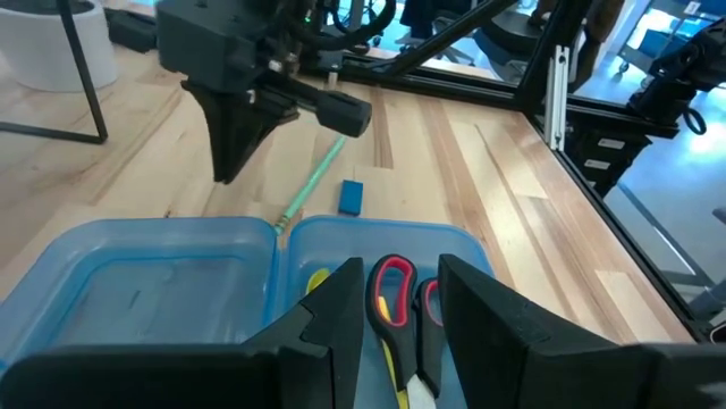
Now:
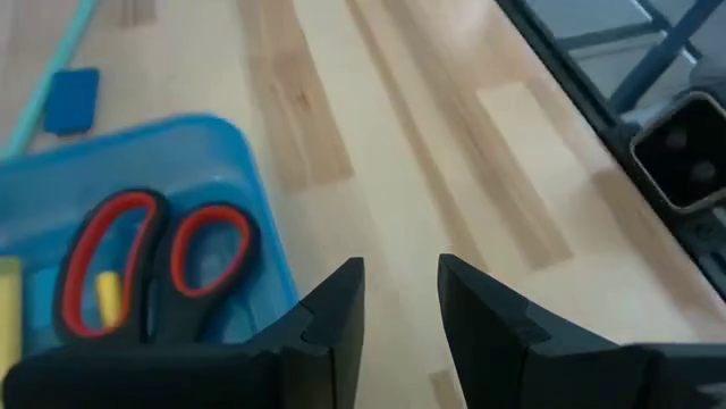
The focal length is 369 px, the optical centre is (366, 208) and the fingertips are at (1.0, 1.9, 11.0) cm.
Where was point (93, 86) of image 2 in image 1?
[361, 193]
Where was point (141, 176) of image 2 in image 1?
[403, 250]
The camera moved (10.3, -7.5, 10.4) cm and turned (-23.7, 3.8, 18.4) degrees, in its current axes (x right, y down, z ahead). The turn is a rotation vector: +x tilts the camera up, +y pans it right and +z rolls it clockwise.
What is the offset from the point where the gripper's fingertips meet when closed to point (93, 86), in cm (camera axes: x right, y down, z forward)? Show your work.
In image 1: (361, 193)
Lens distortion: small
With the camera's turn undone = (361, 193) rotated by (23.7, -3.8, -18.4) degrees = (303, 37)
Disparity in x = 303 − 93 = 210 px
Pixels from centre = 303 − 366 = -63 px
Depth = (focal length × move right − pixels from centre × move ahead) ÷ disparity = (369 × 10.3 − (-63) × 10.4) ÷ 210 = (3800.7 − (-655.2)) ÷ 210 = 4455.9 ÷ 210 = 21.2 cm
Right of the camera ≈ -15.9 cm
Down from the camera ≈ -7.1 cm
From the fingertips = (right, down, depth) − fingertips = (-15.9, -7.1, 21.2) − (1.0, 1.9, 11.0) = (-16.9, -9.0, 10.2) cm
Between the fingers? no
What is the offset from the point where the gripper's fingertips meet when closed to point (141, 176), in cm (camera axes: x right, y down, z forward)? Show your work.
In image 1: (403, 250)
Lens distortion: small
With the camera's turn undone = (403, 250) rotated by (23.7, -3.8, -18.4) degrees = (366, 86)
Disparity in x = 366 − 141 = 225 px
Pixels from centre = 366 − 366 = 0 px
Depth = (focal length × move right − pixels from centre × move ahead) ÷ disparity = (369 × 10.3 − 0 × 10.4) ÷ 225 = (3800.7 − 0) ÷ 225 = 3800.7 ÷ 225 = 16.9 cm
Right of the camera = (x − centre x) × depth ÷ focal length = (141 − 366) × 16.9 ÷ 369 = -10.3 cm
Down from the camera = (y − centre y) × depth ÷ focal length = (176 − 208) × 16.9 ÷ 369 = -1.5 cm
From the fingertips = (right, down, depth) − fingertips = (-10.3, -1.5, 16.9) − (1.0, 1.9, 11.0) = (-11.3, -3.4, 5.9) cm
Between the fingers? no
